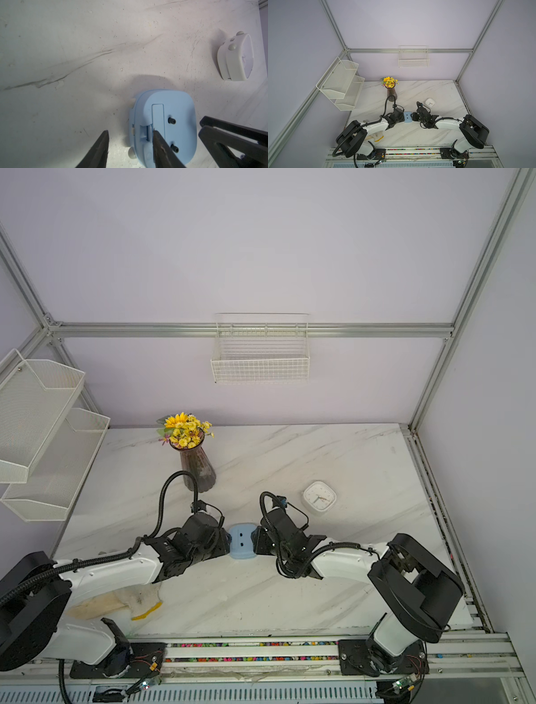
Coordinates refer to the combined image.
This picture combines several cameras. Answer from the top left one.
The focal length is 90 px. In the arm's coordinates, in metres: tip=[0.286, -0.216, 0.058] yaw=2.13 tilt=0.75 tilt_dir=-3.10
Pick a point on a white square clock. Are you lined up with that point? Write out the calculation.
White square clock: pixel (235, 57)
Spot straight below the gripper: (120, 126)
Error right in the picture ≈ 0.236 m
Error up in the picture ≈ 0.114 m
Picture right, in the arm's axes = (cos(yaw), sin(yaw)) = (cos(2.13), sin(2.13)) = (-0.531, 0.848)
Picture up, in the arm's axes = (-sin(yaw), cos(yaw)) = (-0.848, -0.531)
Move = error right * picture right + error up * picture up = 0.236 * (-0.531, 0.848) + 0.114 * (-0.848, -0.531) = (-0.222, 0.140) m
Goal = tip + move = (0.286, -0.216) + (-0.222, 0.140) = (0.064, -0.076) m
Length of the move = sqrt((-0.222)^2 + 0.140^2) = 0.262 m
Lined up (within 0.02 m)? 0.262 >= 0.02, so no
